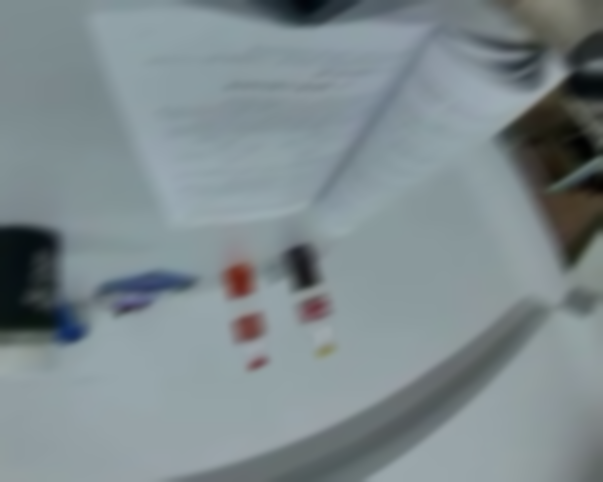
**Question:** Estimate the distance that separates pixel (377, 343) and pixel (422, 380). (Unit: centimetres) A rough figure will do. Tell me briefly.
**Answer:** Looks like 29 centimeters.

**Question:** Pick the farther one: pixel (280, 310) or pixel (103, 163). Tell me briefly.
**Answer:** Pixel (280, 310) is more distant.

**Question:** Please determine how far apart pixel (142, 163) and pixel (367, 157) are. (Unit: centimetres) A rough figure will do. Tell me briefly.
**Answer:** Somewhere around 20 centimeters.

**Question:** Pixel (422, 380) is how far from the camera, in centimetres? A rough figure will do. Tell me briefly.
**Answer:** 120 centimeters, roughly.

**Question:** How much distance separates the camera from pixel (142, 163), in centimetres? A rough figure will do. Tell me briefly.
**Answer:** Approximately 21 centimeters.

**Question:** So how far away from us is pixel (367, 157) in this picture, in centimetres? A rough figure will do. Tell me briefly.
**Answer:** That's 26 centimeters.

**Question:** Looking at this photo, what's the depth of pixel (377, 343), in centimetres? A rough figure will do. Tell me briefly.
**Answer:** Its depth is about 117 centimeters.

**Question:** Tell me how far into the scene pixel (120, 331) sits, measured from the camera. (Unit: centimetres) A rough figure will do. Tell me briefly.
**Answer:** 83 centimeters or so.

